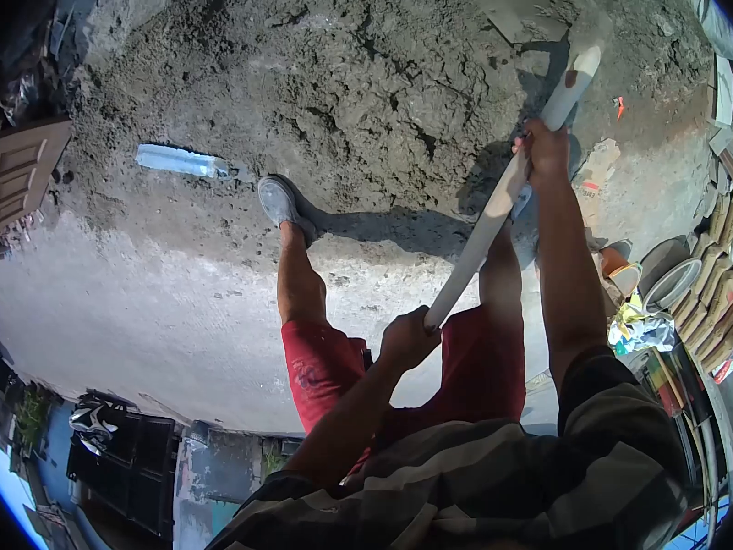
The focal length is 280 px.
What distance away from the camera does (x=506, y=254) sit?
2.688ft

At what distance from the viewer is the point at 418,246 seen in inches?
41.56

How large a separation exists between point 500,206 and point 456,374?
1.220 ft

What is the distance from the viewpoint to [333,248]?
1038 mm

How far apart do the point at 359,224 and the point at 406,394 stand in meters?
1.188

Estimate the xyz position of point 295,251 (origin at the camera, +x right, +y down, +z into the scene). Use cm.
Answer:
(-20.6, -6.9, 79.8)

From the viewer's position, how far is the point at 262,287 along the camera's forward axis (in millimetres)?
1155

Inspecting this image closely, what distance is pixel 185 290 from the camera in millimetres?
1166

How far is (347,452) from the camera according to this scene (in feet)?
1.241

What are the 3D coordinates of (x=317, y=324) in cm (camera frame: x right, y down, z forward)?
(-10.6, 10.6, 59.6)

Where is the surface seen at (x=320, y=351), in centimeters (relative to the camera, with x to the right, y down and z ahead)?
(-9.0, 14.9, 53.3)

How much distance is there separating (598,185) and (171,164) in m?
1.648

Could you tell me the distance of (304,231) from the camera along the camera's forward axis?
894 millimetres

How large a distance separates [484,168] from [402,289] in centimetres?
63.2

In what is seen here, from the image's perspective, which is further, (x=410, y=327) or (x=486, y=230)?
(x=410, y=327)

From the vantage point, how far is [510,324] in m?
0.618

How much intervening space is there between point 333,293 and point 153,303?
1.041 metres

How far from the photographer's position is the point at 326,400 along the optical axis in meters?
0.493

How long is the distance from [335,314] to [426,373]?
0.818 metres
